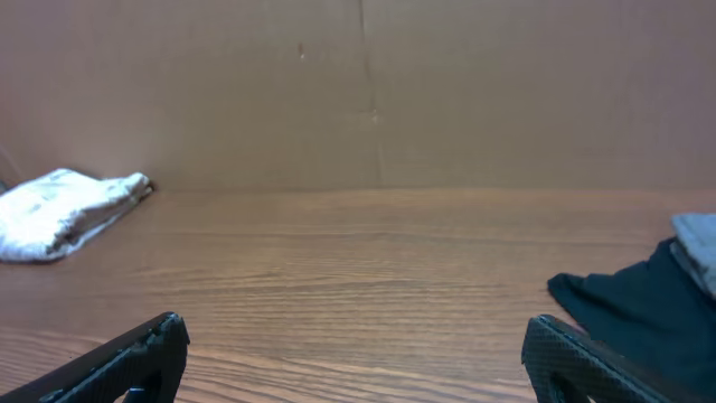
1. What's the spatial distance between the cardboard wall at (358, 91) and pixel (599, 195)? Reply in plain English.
The cardboard wall at (358, 91) and pixel (599, 195) are 395 millimeters apart.
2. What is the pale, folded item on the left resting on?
It is resting on the wooden surface.
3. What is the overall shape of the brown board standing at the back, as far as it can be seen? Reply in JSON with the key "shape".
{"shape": "rectangular"}
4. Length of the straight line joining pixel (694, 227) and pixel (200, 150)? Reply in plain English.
Pixel (694, 227) and pixel (200, 150) are 718 millimeters apart.
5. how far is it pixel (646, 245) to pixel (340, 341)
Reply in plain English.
Going straight from pixel (646, 245) to pixel (340, 341) covers 368 millimeters.
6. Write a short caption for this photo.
Gripper's view of a mostly clear tabletop
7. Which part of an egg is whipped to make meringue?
The egg white
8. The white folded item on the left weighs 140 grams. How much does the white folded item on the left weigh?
The white folded item weighs 140 grams.
